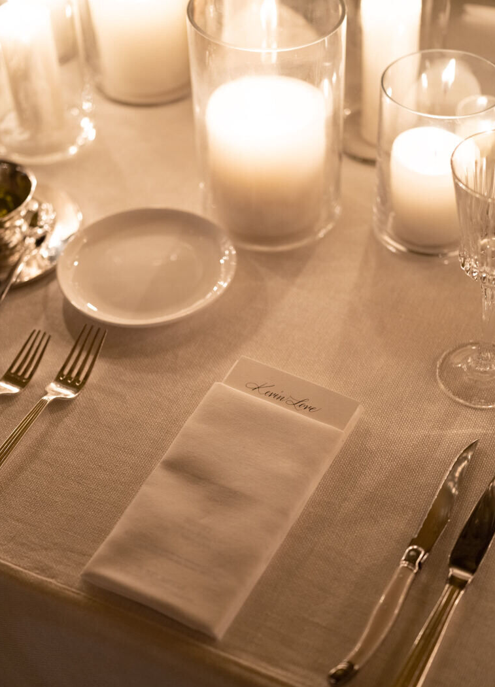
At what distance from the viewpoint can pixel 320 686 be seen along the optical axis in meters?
0.56

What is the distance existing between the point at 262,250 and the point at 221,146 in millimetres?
128

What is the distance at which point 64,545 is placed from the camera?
0.66 meters

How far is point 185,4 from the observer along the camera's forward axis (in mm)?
1115

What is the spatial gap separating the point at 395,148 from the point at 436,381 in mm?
261

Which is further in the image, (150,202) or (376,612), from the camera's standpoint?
(150,202)

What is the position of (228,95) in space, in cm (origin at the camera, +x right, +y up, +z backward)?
(-2, 27, -88)

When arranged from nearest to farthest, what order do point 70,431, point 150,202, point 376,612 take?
point 376,612
point 70,431
point 150,202

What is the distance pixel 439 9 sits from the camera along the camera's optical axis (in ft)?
3.41

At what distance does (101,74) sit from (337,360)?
0.64 meters

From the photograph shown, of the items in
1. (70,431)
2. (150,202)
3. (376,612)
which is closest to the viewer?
(376,612)

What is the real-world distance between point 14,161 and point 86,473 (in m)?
0.46

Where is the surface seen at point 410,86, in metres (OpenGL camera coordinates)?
(0.18, 0.29, -0.93)

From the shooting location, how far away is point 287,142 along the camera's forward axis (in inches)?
34.2

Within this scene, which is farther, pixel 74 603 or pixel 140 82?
pixel 140 82

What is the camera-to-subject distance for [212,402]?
0.74 m

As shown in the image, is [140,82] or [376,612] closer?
[376,612]

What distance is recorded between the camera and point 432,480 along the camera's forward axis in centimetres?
70

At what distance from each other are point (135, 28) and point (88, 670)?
0.82m

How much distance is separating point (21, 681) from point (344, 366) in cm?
41

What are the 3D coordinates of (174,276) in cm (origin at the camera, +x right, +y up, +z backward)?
(-8, 7, -89)

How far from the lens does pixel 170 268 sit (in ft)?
2.94

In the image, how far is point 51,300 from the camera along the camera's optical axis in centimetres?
89
